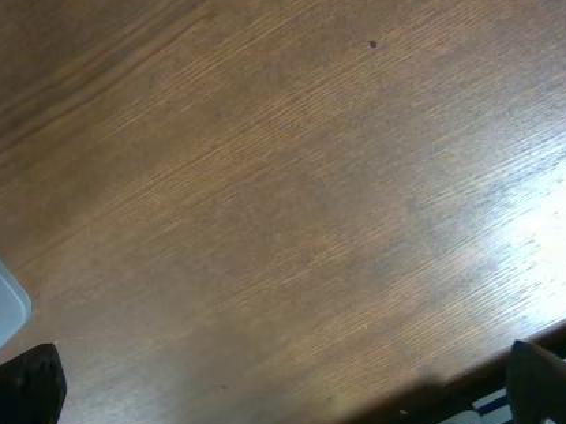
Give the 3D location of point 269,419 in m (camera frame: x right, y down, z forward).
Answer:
(-0.011, 0.162, 0.345)

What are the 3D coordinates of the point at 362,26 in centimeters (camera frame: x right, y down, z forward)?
(5.1, -11.9, 28.3)

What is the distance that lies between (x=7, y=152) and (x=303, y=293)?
0.23 metres

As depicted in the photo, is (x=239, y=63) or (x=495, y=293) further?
(x=495, y=293)

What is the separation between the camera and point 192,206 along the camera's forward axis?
0.31 meters

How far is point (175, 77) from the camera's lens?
294 millimetres

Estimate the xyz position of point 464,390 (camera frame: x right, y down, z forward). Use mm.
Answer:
(136, 134, 334)

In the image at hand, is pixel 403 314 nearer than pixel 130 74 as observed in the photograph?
No

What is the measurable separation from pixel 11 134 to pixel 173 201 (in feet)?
0.41

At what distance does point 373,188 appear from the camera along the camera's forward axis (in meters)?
0.30

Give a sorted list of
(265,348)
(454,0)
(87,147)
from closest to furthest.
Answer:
(454,0) < (87,147) < (265,348)

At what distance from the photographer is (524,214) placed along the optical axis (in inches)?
11.99

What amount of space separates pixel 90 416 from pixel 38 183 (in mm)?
190

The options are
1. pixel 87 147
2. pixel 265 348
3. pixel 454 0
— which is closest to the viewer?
pixel 454 0

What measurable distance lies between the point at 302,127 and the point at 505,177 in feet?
0.46

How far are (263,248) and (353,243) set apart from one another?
6.4 centimetres

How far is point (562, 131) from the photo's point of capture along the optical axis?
0.29 meters

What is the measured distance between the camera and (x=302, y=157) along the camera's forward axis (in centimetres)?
30.2

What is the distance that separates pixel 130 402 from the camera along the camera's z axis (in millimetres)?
347

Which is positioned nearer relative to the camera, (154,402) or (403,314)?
(403,314)

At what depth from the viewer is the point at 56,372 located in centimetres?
9.3

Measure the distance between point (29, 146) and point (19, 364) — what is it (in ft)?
0.89

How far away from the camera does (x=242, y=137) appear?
0.987ft
